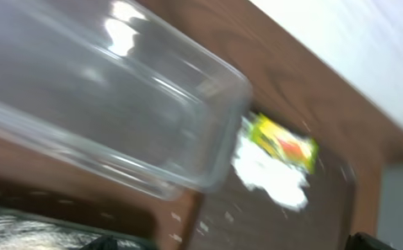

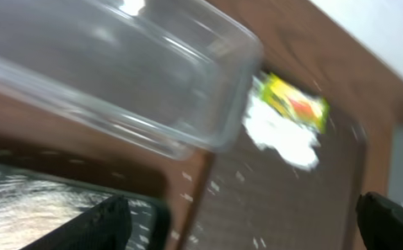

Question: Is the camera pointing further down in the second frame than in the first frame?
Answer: yes

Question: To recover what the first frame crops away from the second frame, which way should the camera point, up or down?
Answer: down

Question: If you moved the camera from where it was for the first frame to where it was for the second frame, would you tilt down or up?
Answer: down

